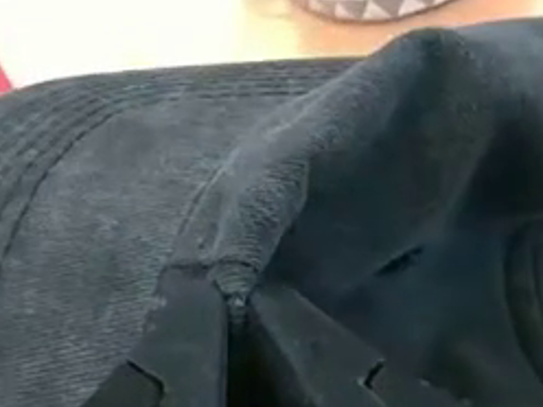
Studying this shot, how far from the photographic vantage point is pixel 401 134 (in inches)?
5.25

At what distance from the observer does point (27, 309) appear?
0.12m

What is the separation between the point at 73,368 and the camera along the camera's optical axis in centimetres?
11.5

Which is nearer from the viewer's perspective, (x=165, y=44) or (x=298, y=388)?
(x=298, y=388)

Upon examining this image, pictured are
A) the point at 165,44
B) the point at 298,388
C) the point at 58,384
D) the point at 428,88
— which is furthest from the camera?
the point at 165,44

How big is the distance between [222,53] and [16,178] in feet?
0.87

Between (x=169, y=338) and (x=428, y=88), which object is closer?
(x=169, y=338)

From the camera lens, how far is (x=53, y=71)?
1.421 feet

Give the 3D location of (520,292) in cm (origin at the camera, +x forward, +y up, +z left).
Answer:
(16.5, -1.9, -5.3)

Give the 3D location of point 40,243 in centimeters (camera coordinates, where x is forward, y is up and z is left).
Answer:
(12.5, -0.7, 4.2)

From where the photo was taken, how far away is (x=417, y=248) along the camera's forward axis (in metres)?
0.15

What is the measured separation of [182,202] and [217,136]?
1.7 centimetres

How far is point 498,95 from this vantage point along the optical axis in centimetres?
14.2

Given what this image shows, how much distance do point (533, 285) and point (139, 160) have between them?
0.09 meters

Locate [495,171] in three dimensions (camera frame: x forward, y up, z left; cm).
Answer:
(15.1, 0.6, -4.4)

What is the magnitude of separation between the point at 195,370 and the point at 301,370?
11mm

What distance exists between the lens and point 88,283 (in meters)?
0.12

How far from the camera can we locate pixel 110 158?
0.14m

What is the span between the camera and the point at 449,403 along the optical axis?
0.07m

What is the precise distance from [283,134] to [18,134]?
2.29 inches

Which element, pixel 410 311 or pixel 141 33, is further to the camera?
pixel 141 33

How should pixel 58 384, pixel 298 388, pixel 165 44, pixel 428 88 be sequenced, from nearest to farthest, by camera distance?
1. pixel 298 388
2. pixel 58 384
3. pixel 428 88
4. pixel 165 44
